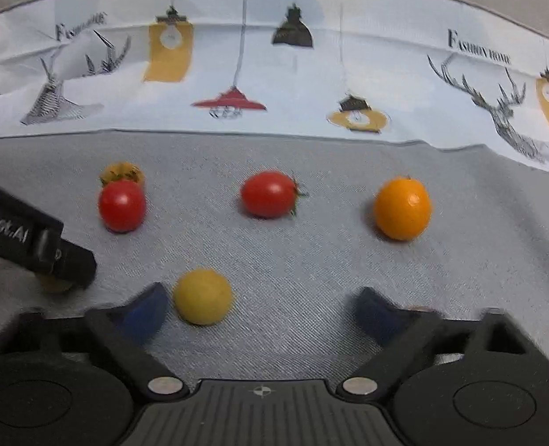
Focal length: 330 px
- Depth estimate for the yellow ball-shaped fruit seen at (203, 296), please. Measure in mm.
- 137mm
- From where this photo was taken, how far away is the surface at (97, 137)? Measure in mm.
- 278mm
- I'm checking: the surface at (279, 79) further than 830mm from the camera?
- no
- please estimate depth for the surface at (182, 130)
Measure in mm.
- 286mm
